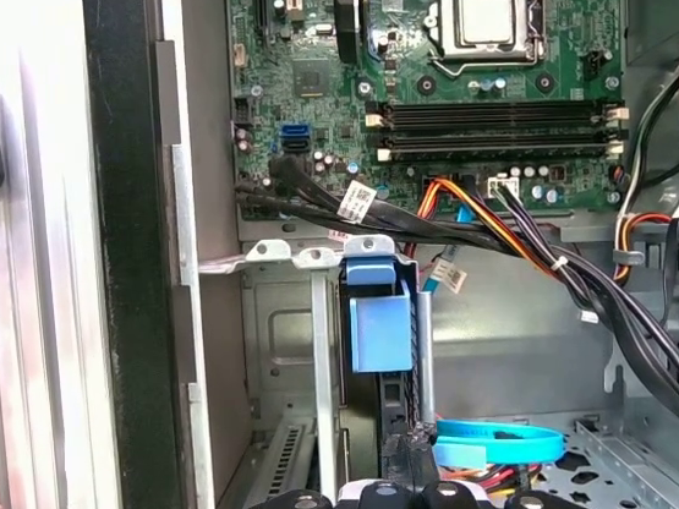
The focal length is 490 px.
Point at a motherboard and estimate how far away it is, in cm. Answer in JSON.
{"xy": [398, 77], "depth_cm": 29.9}
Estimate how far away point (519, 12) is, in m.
0.296
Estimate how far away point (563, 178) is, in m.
0.302
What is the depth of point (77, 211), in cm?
31.3
